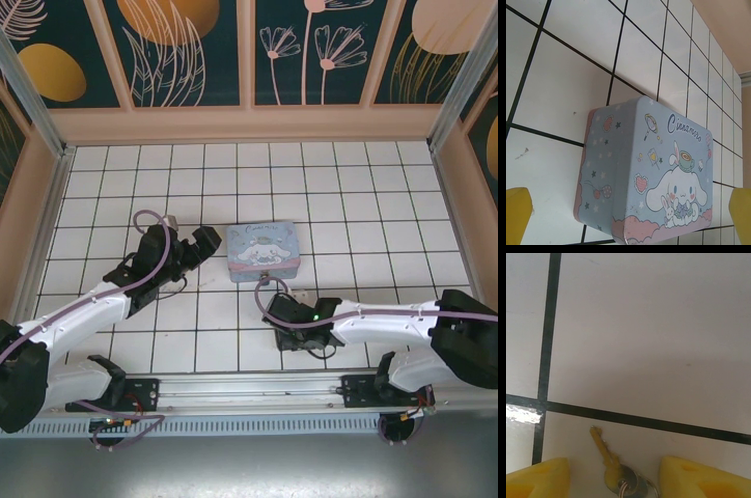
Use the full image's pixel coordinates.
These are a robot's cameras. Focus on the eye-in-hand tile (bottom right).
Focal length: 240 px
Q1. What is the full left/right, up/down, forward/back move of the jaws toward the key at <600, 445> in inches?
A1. 0.2 in left, then 0.4 in up, then 0.1 in forward

